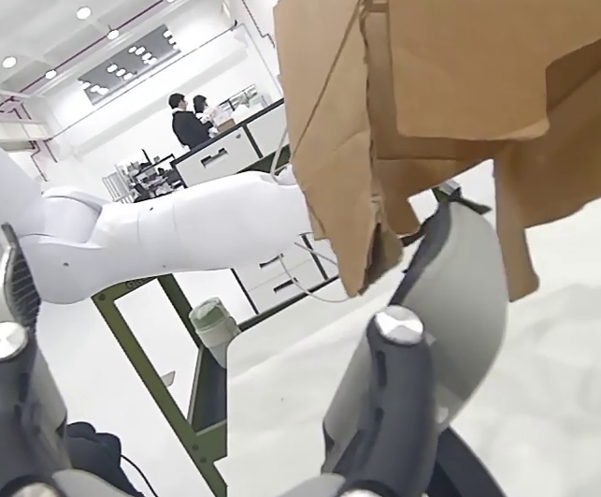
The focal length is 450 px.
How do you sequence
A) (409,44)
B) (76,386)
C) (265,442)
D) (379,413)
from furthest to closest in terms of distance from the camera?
1. (76,386)
2. (265,442)
3. (409,44)
4. (379,413)

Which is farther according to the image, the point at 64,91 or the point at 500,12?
the point at 64,91

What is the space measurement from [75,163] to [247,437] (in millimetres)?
6888

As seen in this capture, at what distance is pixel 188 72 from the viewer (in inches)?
252.69

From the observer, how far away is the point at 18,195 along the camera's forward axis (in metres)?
0.417

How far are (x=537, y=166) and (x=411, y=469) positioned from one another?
109 mm

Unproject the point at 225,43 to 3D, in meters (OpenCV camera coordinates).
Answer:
(-1.176, -3.139, 6.548)

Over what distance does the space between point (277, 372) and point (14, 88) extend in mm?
7555

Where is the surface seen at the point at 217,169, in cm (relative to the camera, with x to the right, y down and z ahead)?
(-38.2, -34.1, 191.7)

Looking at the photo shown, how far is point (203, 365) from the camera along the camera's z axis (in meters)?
0.927

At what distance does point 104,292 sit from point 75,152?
21.705 feet

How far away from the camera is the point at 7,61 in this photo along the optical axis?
222.55 inches

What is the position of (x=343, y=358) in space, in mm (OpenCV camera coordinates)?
(40, 117, 495)

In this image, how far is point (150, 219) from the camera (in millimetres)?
442

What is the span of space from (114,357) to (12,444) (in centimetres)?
284.3

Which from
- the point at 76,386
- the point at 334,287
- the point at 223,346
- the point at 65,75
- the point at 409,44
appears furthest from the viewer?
the point at 65,75

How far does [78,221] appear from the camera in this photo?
0.446 m

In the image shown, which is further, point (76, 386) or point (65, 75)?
point (65, 75)

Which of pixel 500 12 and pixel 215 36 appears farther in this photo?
pixel 215 36

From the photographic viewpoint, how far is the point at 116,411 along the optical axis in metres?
1.999

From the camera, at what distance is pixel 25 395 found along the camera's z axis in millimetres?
70

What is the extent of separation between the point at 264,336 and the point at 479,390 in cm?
31.5

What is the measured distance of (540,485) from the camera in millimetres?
287
